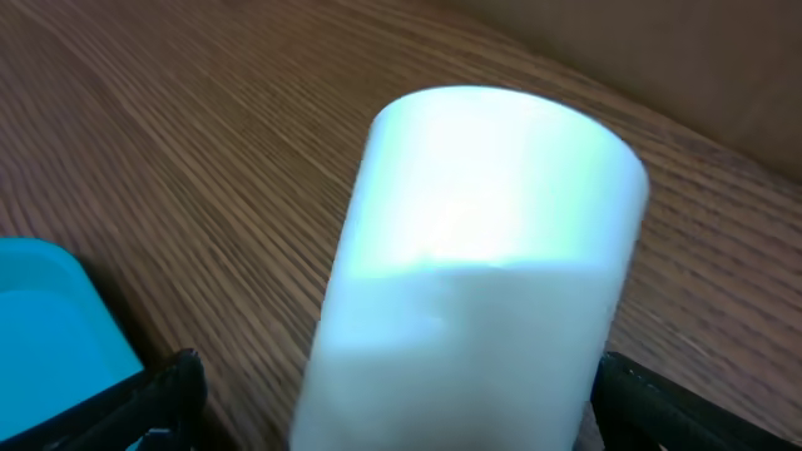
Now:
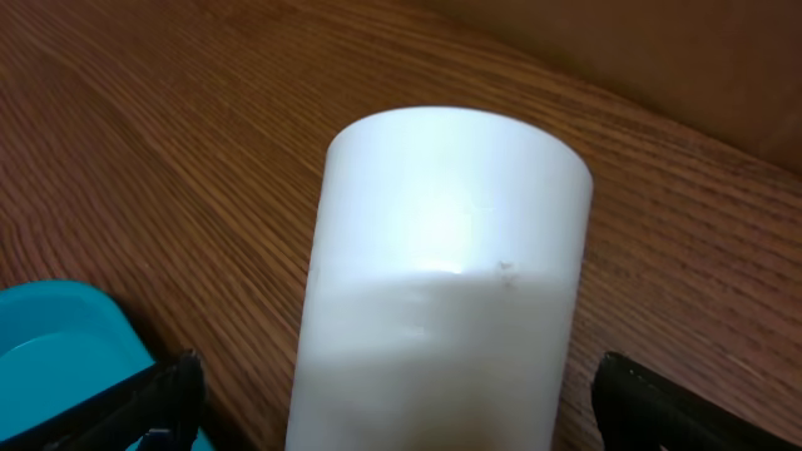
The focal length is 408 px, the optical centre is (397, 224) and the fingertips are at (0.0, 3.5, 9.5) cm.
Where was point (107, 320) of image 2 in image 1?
[72, 279]
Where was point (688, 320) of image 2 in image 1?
[644, 300]
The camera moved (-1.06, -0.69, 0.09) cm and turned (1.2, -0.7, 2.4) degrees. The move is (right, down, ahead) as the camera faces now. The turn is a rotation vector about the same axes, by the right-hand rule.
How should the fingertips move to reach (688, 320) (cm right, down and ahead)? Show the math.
In image 1: (644, 300)
Lens distortion: small
With the camera's turn undone = (644, 300) rotated by (-1.2, 0.7, -2.4) degrees = (655, 299)
Parallax in x = 655 - 688 = -33 px
Pixels from centre = 655 - 397 = 258 px
Depth = (focal length * move right - pixels from centre * move ahead) / parallax = (408 * (-1.06) - 258 * 0.09) / (-33) = (-432.48 - 23.22) / (-33) = -455.7 / (-33) = 13.8 cm
Right of the camera ≈ 10.0 cm
Down from the camera ≈ 3.3 cm
From the fingertips = (right, down, depth) - fingertips = (10.0, 3.3, 13.8) - (0.0, 3.5, 9.5) = (10.0, -0.2, 4.3) cm
Would closing now pinch that exact spot? no
